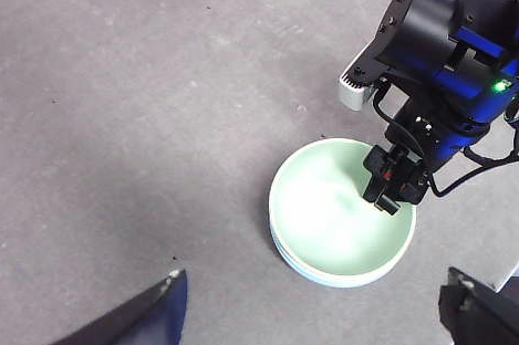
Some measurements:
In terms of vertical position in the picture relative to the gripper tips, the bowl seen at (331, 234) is further up.
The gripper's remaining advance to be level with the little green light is 9.1in.
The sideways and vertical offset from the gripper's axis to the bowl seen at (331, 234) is 0.6in right and 6.1in down.
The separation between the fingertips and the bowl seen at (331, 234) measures 15.0in.
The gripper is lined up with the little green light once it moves 5.0in right and 0.6in up.
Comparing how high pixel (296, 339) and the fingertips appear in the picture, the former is lower.
